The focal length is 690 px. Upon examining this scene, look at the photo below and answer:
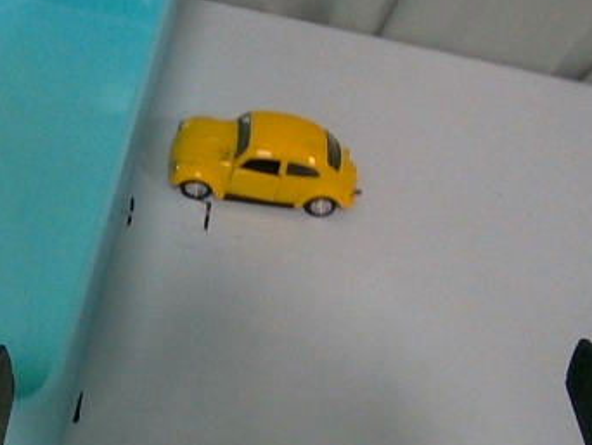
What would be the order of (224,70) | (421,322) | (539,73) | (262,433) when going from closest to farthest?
(262,433), (421,322), (224,70), (539,73)

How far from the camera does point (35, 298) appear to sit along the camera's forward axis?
31.5 centimetres

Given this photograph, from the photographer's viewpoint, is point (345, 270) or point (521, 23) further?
point (521, 23)

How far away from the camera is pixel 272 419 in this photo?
0.316m

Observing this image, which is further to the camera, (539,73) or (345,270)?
(539,73)

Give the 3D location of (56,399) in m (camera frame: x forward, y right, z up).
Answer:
(0.221, -0.079, -0.058)

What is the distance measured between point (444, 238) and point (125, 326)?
18.9 centimetres

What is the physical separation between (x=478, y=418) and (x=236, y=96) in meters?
0.232

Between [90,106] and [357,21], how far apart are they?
0.697ft

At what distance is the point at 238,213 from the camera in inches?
15.05

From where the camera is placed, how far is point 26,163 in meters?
0.359

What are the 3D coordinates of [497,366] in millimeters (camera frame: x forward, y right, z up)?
(366, 101, -73)

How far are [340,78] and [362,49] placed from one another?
4.1 centimetres

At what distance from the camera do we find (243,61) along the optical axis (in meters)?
0.457

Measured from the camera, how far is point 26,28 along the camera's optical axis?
1.376 ft

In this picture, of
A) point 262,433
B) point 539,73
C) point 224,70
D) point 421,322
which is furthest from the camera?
point 539,73

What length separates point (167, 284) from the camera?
1.129ft

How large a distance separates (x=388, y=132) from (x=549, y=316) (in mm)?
144

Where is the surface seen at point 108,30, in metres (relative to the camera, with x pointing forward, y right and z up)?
(0.435, -0.122, 0.125)

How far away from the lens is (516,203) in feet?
1.442

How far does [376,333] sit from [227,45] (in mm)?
222

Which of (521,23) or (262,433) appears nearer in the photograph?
(262,433)

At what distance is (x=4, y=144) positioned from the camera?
0.363 m
